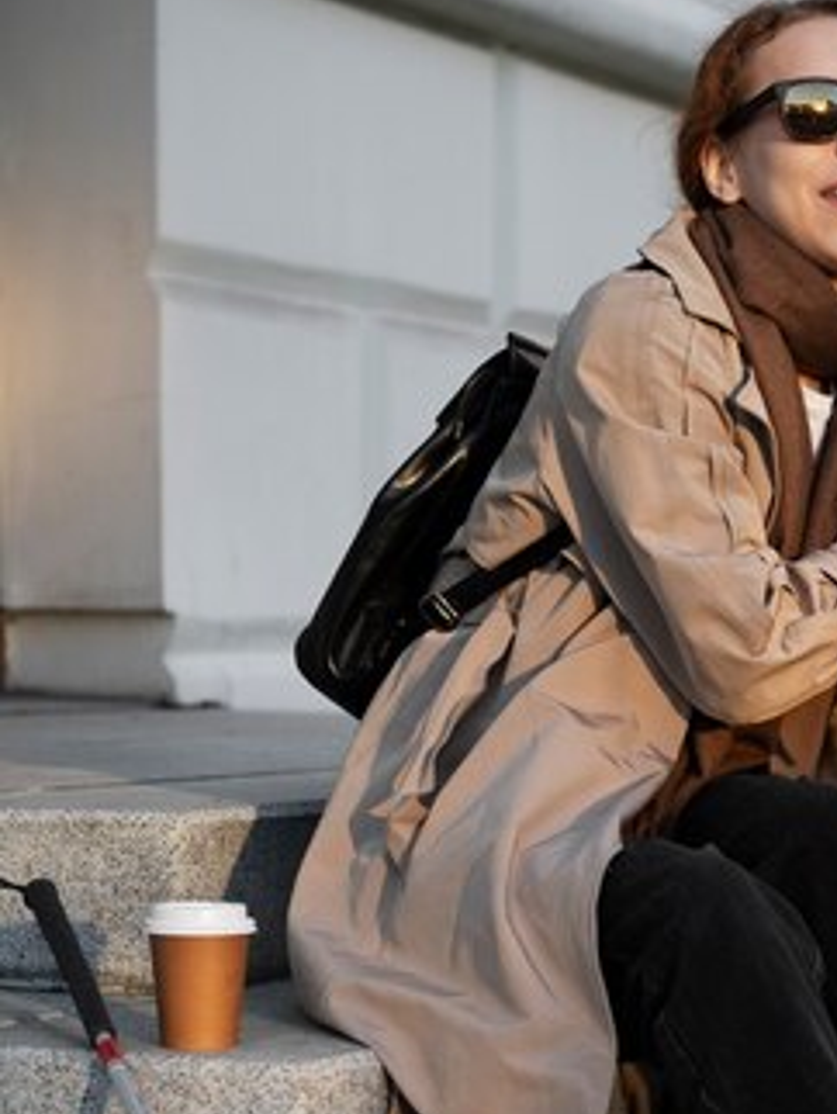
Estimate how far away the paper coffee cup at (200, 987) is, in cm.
328.9
